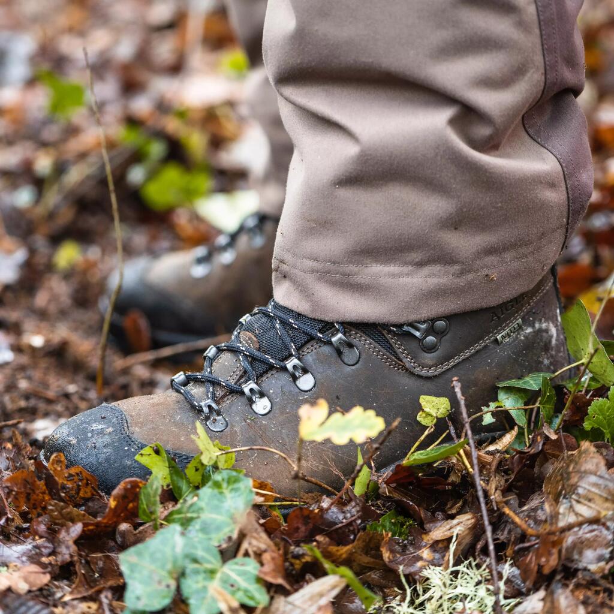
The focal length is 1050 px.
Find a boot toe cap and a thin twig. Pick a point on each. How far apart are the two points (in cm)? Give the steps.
Boot toe cap: at (98, 445), depth ~ 57.8 cm
Thin twig: at (117, 228), depth ~ 67.6 cm
Offset across the image ~ 12.7 cm
Depth offset = 67.6 - 57.8 = 9.8 cm
Distance = sqrt(offset across the image**2 + depth offset**2) = sqrt(12.7**2 + 9.8**2) = 16.0 cm
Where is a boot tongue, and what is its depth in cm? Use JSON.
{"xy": [264, 343], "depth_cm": 59.9}
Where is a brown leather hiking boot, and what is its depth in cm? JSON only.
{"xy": [311, 373], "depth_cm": 59.1}
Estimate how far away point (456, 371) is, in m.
0.597
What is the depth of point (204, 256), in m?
0.889
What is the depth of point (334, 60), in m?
0.554
